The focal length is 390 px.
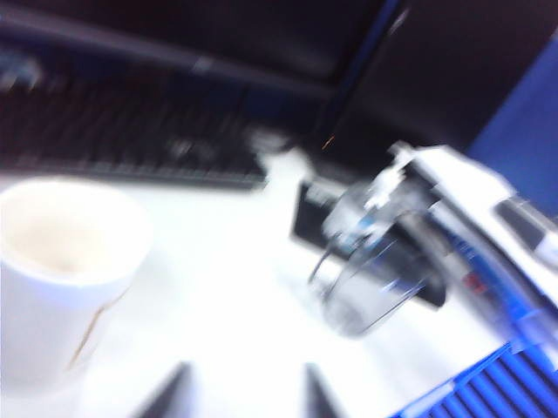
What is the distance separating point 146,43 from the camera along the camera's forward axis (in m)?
0.458

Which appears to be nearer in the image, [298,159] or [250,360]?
[250,360]

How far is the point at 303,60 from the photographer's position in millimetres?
645

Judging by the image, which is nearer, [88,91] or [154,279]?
[154,279]

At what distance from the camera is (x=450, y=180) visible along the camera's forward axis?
2.233ft

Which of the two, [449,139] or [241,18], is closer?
[241,18]

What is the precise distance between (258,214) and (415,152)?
0.359 meters

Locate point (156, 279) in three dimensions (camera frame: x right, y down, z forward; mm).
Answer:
(-126, 68, 385)

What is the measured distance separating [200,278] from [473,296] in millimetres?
487

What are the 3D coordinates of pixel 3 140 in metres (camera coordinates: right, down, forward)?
(-0.275, -0.068, 0.387)

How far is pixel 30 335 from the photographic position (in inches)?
8.78

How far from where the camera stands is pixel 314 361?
400mm

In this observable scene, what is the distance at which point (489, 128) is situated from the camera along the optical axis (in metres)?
0.899

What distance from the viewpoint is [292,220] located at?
0.597 m

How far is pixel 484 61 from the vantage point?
755 mm

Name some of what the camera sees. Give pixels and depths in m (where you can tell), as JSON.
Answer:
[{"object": "transparent plastic cup", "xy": [371, 273]}, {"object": "white ceramic cup", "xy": [60, 279], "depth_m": 0.197}]

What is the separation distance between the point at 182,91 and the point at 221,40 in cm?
18.0

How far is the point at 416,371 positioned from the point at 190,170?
0.367 metres
